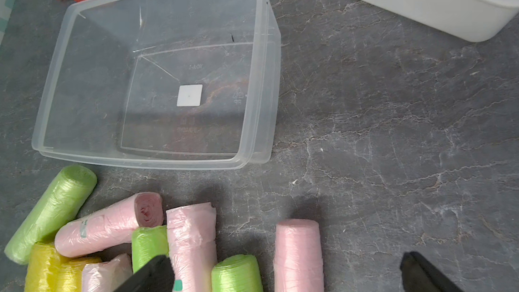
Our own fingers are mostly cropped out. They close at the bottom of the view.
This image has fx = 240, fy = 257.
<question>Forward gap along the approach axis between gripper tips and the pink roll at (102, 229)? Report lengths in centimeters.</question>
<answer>About 15.5 cm, forward only.</answer>
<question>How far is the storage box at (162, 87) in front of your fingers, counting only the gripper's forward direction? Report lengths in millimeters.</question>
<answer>About 307 mm along the axis.</answer>
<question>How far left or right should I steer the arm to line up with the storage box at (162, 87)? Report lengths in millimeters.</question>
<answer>Just about 195 mm to the left.</answer>
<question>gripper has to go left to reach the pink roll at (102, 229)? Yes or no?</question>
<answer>Yes.</answer>
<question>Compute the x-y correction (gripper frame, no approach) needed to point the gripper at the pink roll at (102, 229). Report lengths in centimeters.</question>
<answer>The gripper should go 22.8 cm to the left and 14.1 cm down.</answer>
